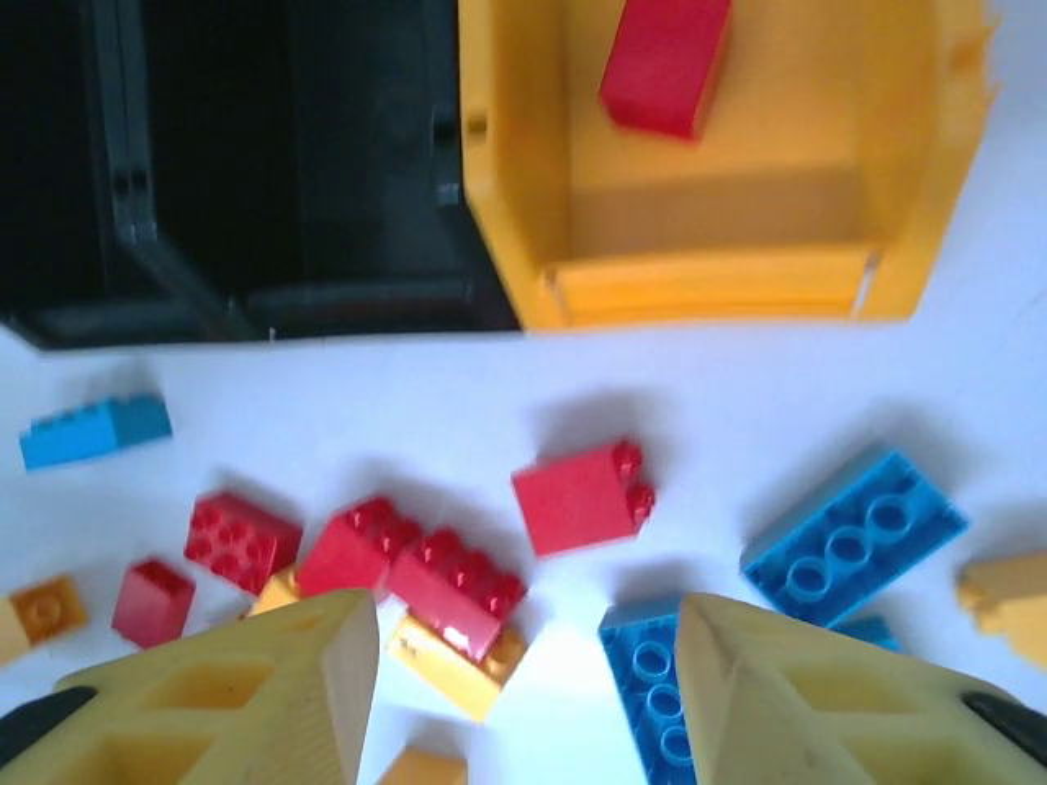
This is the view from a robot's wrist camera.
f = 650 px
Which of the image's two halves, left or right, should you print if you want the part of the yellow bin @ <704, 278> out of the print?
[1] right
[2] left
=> 2
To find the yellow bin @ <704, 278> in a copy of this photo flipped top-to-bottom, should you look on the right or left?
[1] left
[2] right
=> 2
